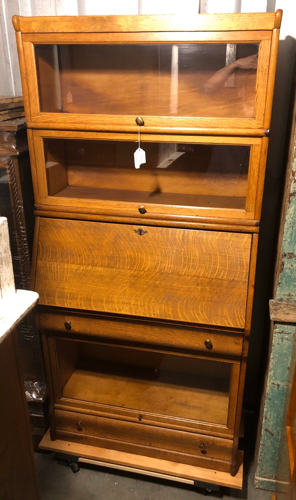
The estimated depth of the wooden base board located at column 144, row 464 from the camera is 7.8 feet.
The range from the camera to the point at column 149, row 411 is 7.8 feet.
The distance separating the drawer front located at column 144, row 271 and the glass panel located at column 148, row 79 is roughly 2.3 feet.
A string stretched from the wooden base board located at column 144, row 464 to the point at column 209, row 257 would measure 3.1 feet.
